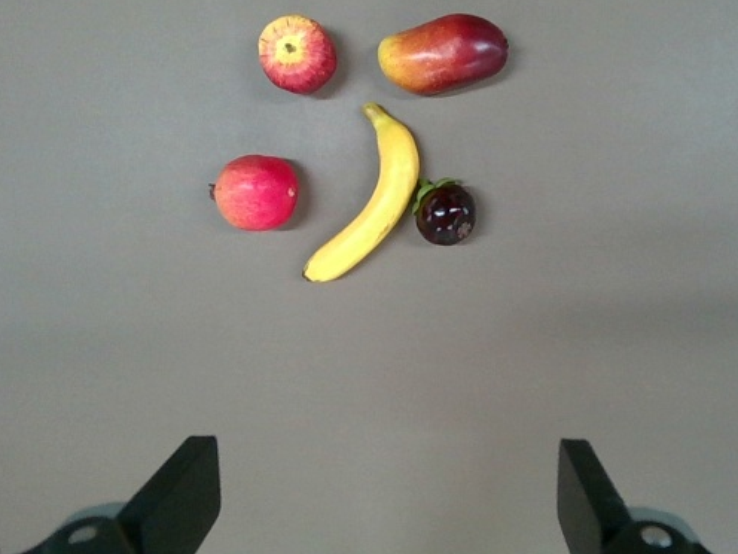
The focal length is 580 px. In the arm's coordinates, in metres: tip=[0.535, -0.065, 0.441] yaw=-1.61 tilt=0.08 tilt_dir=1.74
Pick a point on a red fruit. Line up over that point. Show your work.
Red fruit: at (256, 188)
Where the gripper would land: (448, 265)
Offset right in the picture ≈ -0.176 m
Offset up in the picture ≈ 0.083 m
Picture right, in the arm's axes = (cos(yaw), sin(yaw)) = (cos(-1.61), sin(-1.61)) = (-0.039, -0.999)
Picture up, in the arm's axes = (-sin(yaw), cos(yaw)) = (0.999, -0.039)
Move = offset right · picture right + offset up · picture up = -0.176 · (-0.039, -0.999) + 0.083 · (0.999, -0.039) = (0.090, 0.173) m
Goal = tip + move = (0.535, -0.065) + (0.090, 0.173) = (0.625, 0.108) m
Length of the move = √(0.090² + 0.173²) = 0.195 m
Lined up before moving (within 0.02 m)? 0.195 ≥ 0.02, so no
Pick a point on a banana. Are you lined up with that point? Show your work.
Banana: at (387, 203)
Where the gripper would land: (448, 265)
Offset right in the picture ≈ -0.057 m
Offset up in the picture ≈ 0.067 m
Picture right, in the arm's axes = (cos(yaw), sin(yaw)) = (cos(-1.61), sin(-1.61)) = (-0.039, -0.999)
Picture up, in the arm's axes = (-sin(yaw), cos(yaw)) = (0.999, -0.039)
Move = offset right · picture right + offset up · picture up = -0.057 · (-0.039, -0.999) + 0.067 · (0.999, -0.039) = (0.069, 0.054) m
Goal = tip + move = (0.535, -0.065) + (0.069, 0.054) = (0.604, -0.011) m
Length of the move = √(0.069² + 0.054²) = 0.088 m
Lined up (within 0.02 m)? 0.088 ≥ 0.02, so no
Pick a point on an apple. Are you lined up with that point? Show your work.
Apple: at (295, 46)
Where the gripper would land: (448, 265)
Offset right in the picture ≈ -0.134 m
Offset up in the picture ≈ 0.211 m
Picture right, in the arm's axes = (cos(yaw), sin(yaw)) = (cos(-1.61), sin(-1.61)) = (-0.039, -0.999)
Picture up, in the arm's axes = (-sin(yaw), cos(yaw)) = (0.999, -0.039)
Move = offset right · picture right + offset up · picture up = -0.134 · (-0.039, -0.999) + 0.211 · (0.999, -0.039) = (0.216, 0.126) m
Goal = tip + move = (0.535, -0.065) + (0.216, 0.126) = (0.751, 0.061) m
Length of the move = √(0.216² + 0.126²) = 0.250 m
Lined up (within 0.02 m)? 0.250 ≥ 0.02, so no
